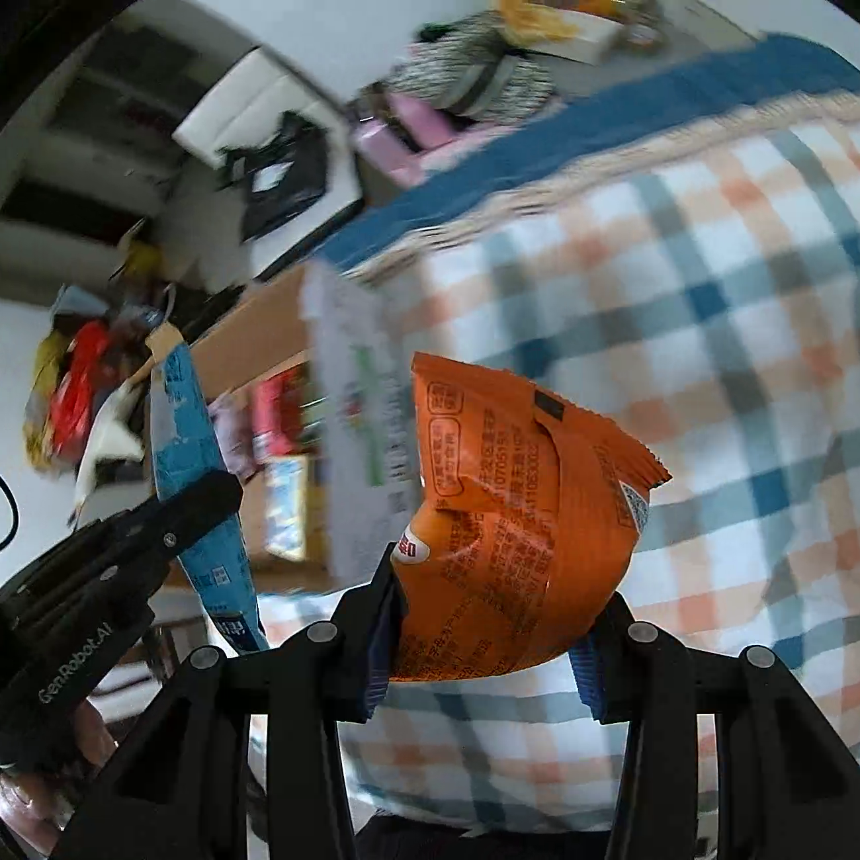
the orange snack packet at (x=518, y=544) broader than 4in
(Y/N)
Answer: N
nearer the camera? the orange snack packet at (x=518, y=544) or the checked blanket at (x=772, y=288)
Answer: The orange snack packet, by the look of it.
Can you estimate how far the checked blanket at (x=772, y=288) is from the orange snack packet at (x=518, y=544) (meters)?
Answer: That's roughly 0.286m.
